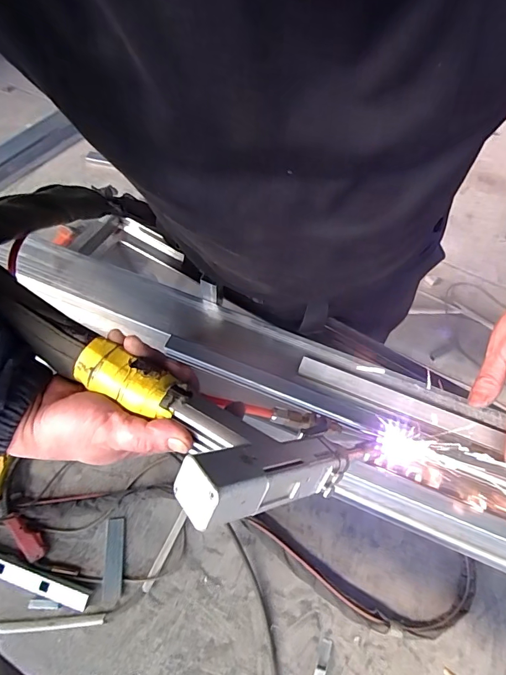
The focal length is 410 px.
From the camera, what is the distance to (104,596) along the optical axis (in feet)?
3.665

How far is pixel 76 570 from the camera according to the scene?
3.783ft

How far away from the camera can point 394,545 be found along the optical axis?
1151 mm

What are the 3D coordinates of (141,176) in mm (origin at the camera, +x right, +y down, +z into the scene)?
(-73, -106, 278)

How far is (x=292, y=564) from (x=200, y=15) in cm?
122.3

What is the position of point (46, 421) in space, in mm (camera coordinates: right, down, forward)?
(-152, 62, 312)

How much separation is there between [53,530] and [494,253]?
1.803 m

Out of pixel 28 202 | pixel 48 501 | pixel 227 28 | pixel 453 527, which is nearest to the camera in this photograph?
pixel 227 28

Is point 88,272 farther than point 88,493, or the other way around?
point 88,493

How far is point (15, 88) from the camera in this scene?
216.8 centimetres

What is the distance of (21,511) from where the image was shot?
46.78 inches

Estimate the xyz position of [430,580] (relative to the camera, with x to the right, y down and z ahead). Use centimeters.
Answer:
(48.9, 66.6, 111.1)

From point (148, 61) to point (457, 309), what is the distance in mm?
1505

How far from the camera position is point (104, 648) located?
1.071 m

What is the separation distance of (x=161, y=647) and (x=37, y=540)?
44.4cm

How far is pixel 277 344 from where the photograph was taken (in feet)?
1.610

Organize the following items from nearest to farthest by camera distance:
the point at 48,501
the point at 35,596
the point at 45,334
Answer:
the point at 45,334 → the point at 35,596 → the point at 48,501

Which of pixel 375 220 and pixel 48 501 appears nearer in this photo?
pixel 375 220

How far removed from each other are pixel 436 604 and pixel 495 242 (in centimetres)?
130.9

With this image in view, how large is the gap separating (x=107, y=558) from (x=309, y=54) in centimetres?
129.5

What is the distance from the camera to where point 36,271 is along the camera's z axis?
549 millimetres

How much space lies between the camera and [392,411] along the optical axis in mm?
441

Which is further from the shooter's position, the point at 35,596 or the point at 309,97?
the point at 35,596
